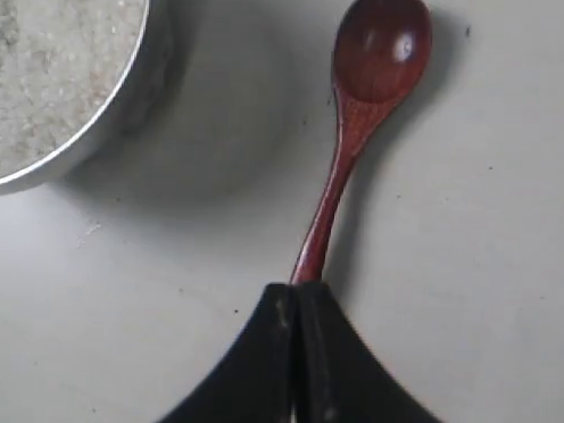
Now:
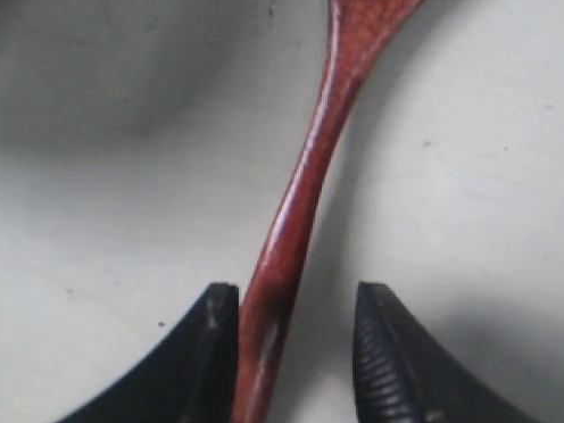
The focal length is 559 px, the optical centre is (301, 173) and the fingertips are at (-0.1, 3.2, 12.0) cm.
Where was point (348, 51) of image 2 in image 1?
[348, 142]
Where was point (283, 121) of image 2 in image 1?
[310, 182]
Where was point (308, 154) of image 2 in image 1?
[325, 200]
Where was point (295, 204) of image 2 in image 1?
[317, 230]
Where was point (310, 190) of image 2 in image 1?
[326, 222]
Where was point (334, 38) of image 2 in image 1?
[340, 135]
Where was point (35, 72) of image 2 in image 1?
[178, 158]
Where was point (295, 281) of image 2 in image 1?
[317, 279]
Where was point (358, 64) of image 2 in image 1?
[353, 149]
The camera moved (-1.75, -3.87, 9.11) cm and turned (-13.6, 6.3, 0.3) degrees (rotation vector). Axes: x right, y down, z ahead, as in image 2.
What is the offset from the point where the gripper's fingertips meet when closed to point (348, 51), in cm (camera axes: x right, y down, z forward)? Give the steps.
In image 1: (348, 142)
Lens distortion: small
Without the rotation = (348, 142) rotated by (13.6, -6.3, -0.3) degrees = (286, 5)
Parallax in x = 286 - 348 = -62 px
Pixels from centre = 286 - 301 = -15 px
Depth = (focal length * move right - pixels from centre * move ahead) / parallax = (559 * (-1.75) - (-15) * 9.11) / (-62) = (-978.25 - (-136.65)) / (-62) = -841.6 / (-62) = 13.6 cm
Right of the camera = (x - centre x) * depth / focal length = (348 - 301) * 13.6 / 559 = 1.1 cm
Down from the camera = (y - centre y) * depth / focal length = (51 - 173) * 13.6 / 559 = -3.0 cm
From the fingertips = (right, down, depth) - fingertips = (1.1, -3.0, 13.6) - (-0.1, 3.2, 12.0) = (1.2, -6.2, 1.6) cm
If I closed now, would that point be between the fingertips? no
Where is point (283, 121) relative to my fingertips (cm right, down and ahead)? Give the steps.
In image 1: (310, 182)
Lens distortion: small
Without the rotation = (310, 182) rotated by (13.6, -6.3, -0.3) degrees = (247, 47)
Parallax in y = 47 - 121 = -74 px
Pixels from centre = 47 - 173 = -126 px
Depth = (focal length * move down - pixels from centre * move ahead) / parallax = (559 * (-3.87) - (-126) * 9.11) / (-74) = (-2163.33 - (-1147.86)) / (-74) = -1015.47 / (-74) = 13.7 cm
Right of the camera = (x - centre x) * depth / focal length = (283 - 301) * 13.7 / 559 = -0.4 cm
Down from the camera = (y - centre y) * depth / focal length = (121 - 173) * 13.7 / 559 = -1.3 cm
From the fingertips = (right, down, depth) - fingertips = (-0.4, -1.3, 13.7) - (-0.1, 3.2, 12.0) = (-0.3, -4.5, 1.7) cm
If I closed now, would that point be between the fingertips? no
